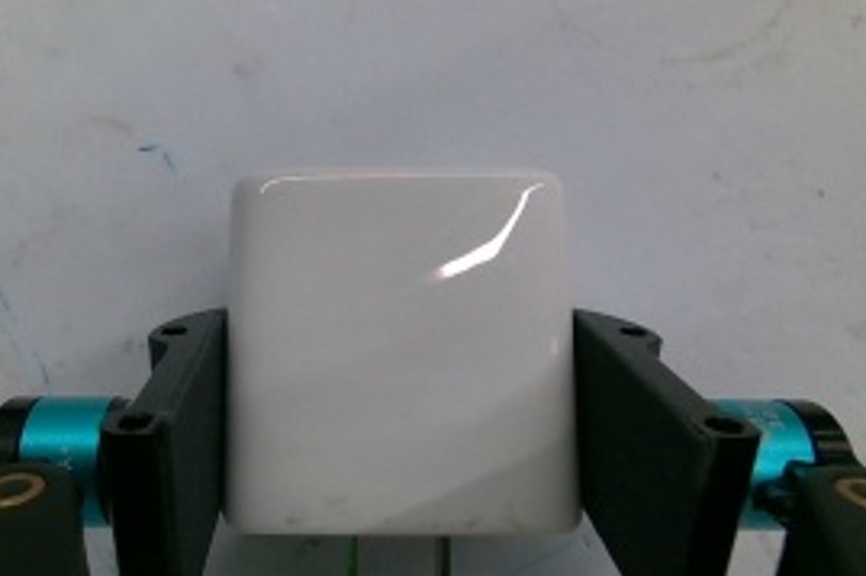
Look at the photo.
Query: To grasp the white rounded USB charger block, what opening width is needed? Round it.
Result: Around 0.04 metres
Query: Looking at this photo, what's the depth of the white rounded USB charger block? Round it.
Result: Around 0.08 metres
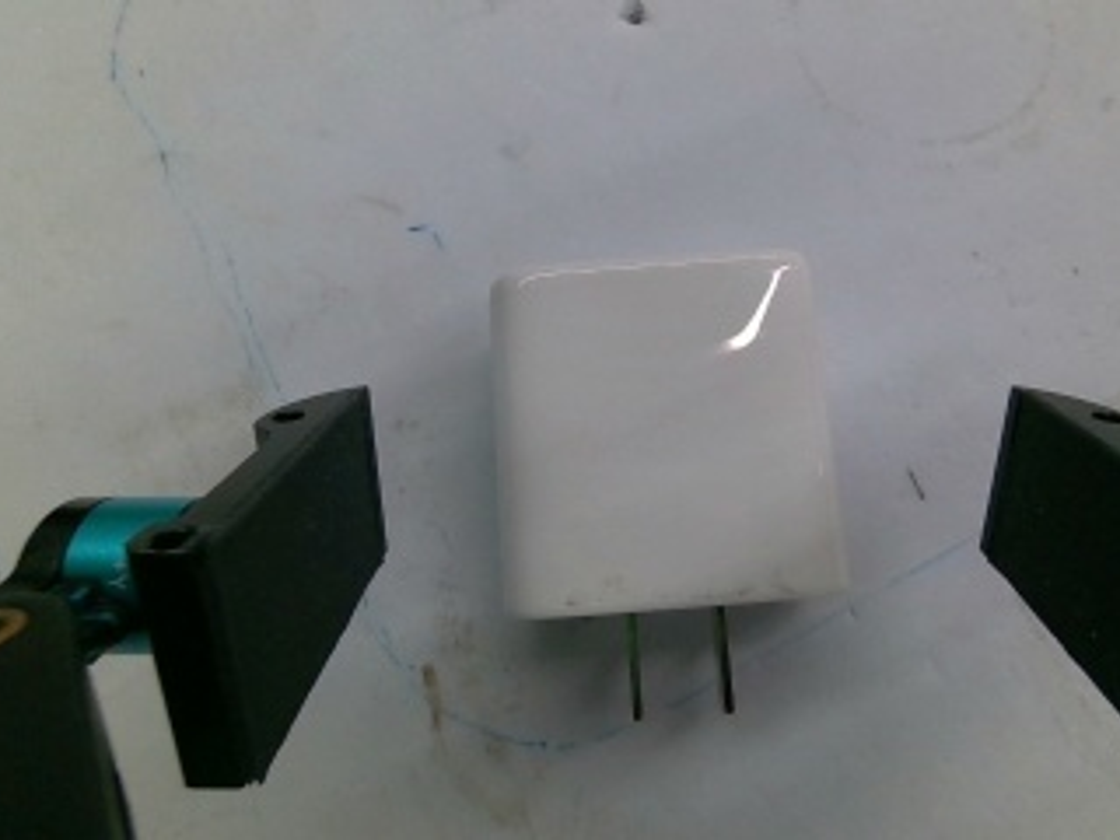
Query: To grasp the glossy white plug adapter, what opening width is needed? Round it.
Result: Around 0.04 metres
Query: Looking at this photo, what's the depth of the glossy white plug adapter? Round it.
Result: Around 0.10 metres
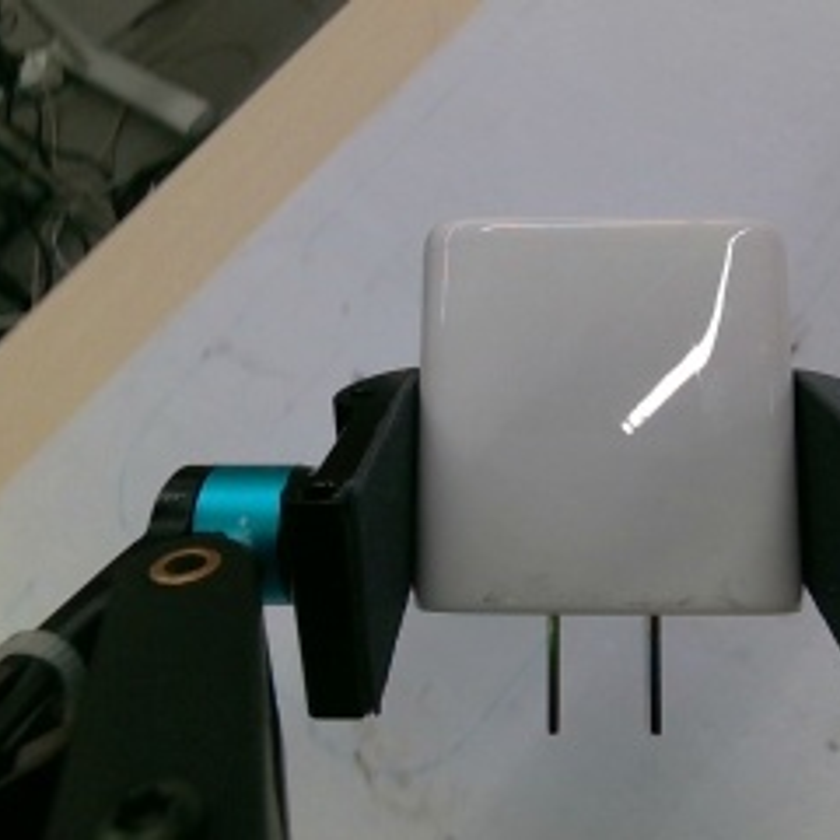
Query: Looking at this photo, what's the depth of the white rounded USB charger block? Round it.
Result: Around 0.09 metres
